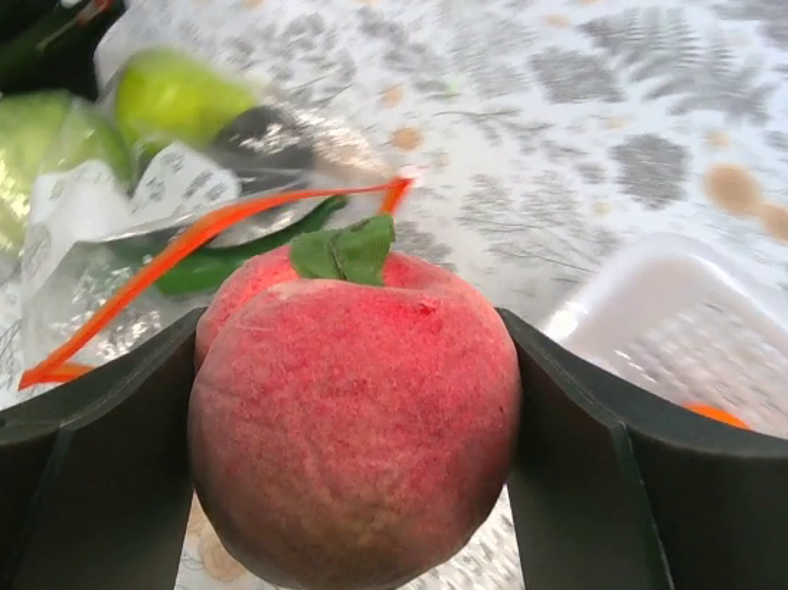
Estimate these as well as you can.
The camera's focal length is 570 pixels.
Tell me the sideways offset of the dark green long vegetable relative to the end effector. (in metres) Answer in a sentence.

The TCP must translate sideways to align with the dark green long vegetable, by 0.088 m left.

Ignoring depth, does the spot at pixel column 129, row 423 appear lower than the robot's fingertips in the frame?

Yep.

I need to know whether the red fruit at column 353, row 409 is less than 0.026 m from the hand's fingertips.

Nope

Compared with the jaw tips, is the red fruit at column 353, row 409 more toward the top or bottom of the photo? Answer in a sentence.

The red fruit at column 353, row 409 is closer to the bottom edge than the jaw tips.

